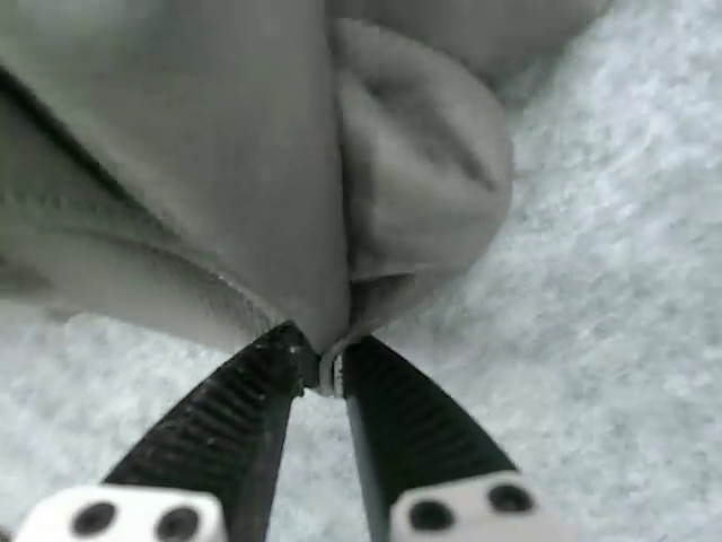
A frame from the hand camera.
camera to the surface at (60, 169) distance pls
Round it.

12 cm

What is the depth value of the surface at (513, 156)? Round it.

11 cm

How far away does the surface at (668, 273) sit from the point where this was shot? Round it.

12 cm

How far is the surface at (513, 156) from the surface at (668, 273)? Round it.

5 cm

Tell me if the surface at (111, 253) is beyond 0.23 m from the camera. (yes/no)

no

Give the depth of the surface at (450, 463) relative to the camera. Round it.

9 cm

